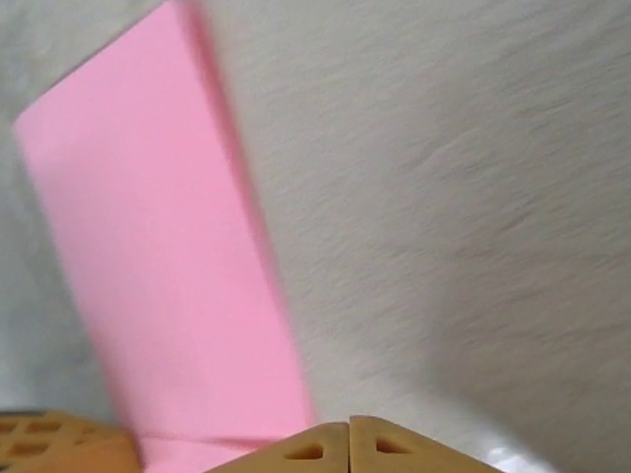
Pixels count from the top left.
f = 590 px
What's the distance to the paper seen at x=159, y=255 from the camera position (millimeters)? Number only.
155

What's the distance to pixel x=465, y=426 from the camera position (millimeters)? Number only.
98

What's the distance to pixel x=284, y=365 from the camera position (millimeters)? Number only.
129

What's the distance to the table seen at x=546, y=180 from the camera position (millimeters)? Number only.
79

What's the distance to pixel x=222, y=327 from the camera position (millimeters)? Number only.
143

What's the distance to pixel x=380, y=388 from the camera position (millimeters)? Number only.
111

